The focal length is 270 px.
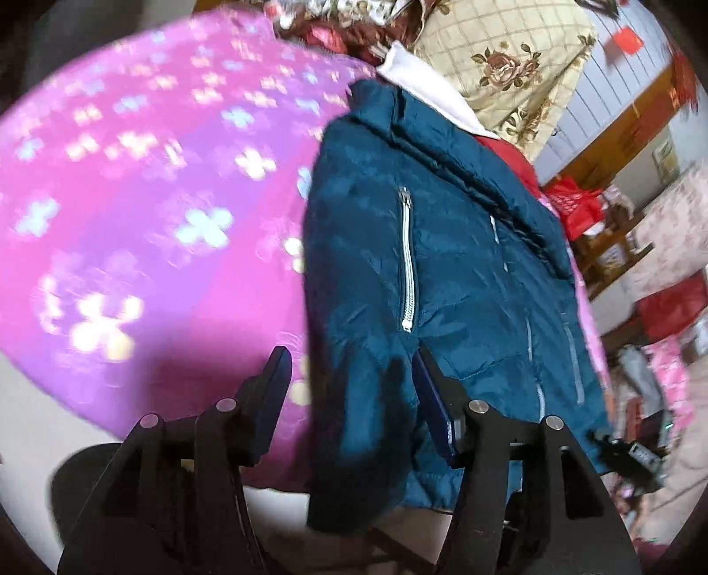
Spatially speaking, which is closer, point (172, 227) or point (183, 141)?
point (172, 227)

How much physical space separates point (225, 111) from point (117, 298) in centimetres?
24.0

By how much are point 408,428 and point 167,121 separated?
1.083 ft

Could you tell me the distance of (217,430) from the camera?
62 mm

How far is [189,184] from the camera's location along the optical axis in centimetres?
17.3

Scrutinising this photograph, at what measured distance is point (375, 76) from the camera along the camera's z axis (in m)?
0.611

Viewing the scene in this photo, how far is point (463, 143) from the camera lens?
11.70 inches

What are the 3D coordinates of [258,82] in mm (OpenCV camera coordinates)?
(-136, -308, 303)

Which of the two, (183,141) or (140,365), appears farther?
(183,141)

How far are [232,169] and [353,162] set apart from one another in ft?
0.372

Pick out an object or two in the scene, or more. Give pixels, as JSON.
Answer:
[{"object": "jacket", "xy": [442, 265]}]

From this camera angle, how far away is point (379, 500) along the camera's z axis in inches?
3.98

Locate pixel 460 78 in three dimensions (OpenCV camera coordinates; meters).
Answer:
(0.450, -0.856, 0.787)

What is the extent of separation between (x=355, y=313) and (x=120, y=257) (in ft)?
0.498

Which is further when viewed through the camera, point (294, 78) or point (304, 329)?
point (294, 78)

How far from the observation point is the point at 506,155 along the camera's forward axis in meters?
0.665

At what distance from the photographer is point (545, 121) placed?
758 mm

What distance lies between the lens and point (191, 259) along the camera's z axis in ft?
0.490
